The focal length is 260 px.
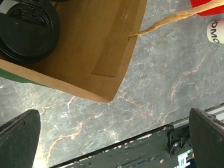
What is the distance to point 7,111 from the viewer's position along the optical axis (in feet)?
1.394

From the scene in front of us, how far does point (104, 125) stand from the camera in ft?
1.763

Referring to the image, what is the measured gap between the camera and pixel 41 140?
462mm

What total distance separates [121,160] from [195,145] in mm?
458

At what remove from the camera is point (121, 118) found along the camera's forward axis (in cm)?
56.2

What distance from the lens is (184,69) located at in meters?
0.669

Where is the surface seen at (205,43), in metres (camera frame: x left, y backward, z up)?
(-0.262, -0.712, 0.114)

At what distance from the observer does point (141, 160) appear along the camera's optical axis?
1.978 ft

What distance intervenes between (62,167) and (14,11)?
0.311 meters

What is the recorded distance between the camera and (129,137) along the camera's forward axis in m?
0.580

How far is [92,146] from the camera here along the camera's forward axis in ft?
1.721

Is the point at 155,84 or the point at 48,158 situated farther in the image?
the point at 155,84

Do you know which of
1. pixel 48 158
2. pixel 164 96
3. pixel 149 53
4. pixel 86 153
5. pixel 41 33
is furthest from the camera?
pixel 164 96

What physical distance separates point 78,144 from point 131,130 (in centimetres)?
13.3

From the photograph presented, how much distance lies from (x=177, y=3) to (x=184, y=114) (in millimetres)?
285

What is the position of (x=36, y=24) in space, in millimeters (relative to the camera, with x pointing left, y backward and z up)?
(91, -308, 71)

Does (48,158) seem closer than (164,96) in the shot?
Yes
